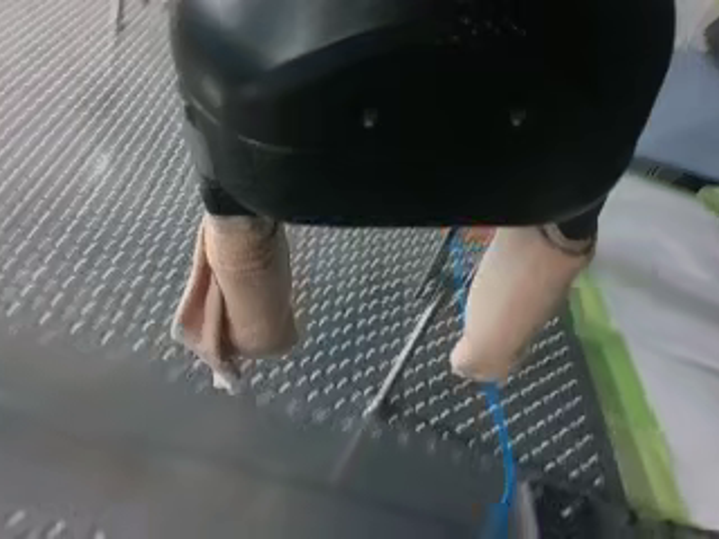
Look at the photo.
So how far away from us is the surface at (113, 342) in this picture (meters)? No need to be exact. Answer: 0.44 m.
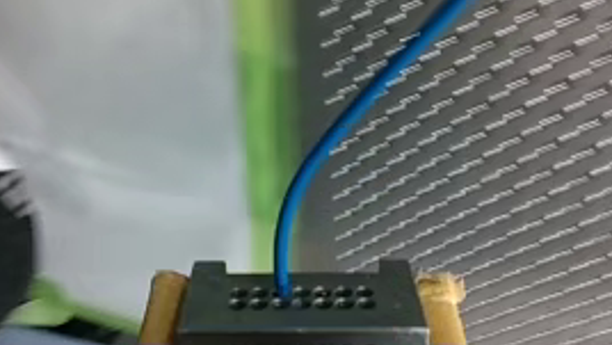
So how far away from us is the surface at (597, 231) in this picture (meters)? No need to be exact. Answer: 0.43 m.
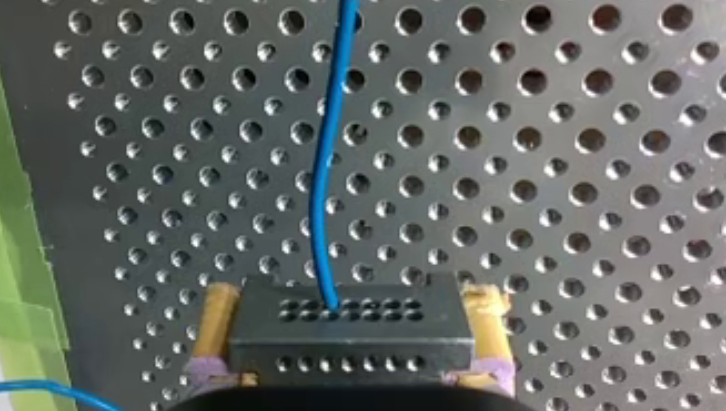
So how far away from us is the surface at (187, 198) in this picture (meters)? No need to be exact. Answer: 0.27 m.
